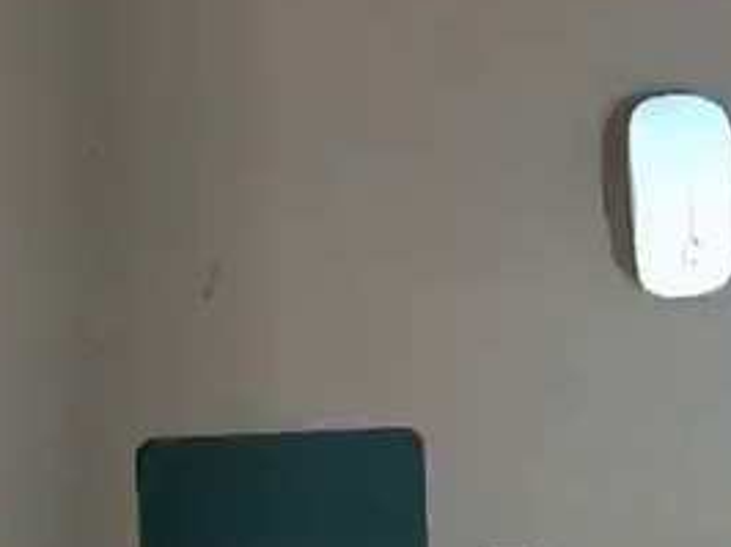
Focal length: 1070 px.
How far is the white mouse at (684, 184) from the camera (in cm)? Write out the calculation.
Real span ~ 11.3 cm
Edge pixels: (684, 94), (684, 298)
Span in the image = 298 - 94 = 204 px
Depth = focal length * real span / span in the image = 1070 * 11.3 / 204 = 59.3 cm
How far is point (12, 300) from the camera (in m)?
0.605
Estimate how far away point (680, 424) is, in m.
0.604
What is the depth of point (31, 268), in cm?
60.4
